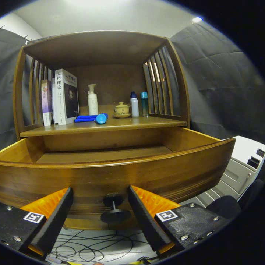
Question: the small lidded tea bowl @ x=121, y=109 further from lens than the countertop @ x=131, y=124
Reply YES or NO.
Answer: YES

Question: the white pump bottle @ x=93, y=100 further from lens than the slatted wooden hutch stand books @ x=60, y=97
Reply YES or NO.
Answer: YES

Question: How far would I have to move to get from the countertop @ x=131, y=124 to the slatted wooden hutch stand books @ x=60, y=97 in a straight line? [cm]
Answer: 30.3 cm

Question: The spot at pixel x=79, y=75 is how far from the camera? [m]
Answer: 0.563 m

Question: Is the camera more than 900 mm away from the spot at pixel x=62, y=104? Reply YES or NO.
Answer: NO

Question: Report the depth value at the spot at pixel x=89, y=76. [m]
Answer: 0.580 m

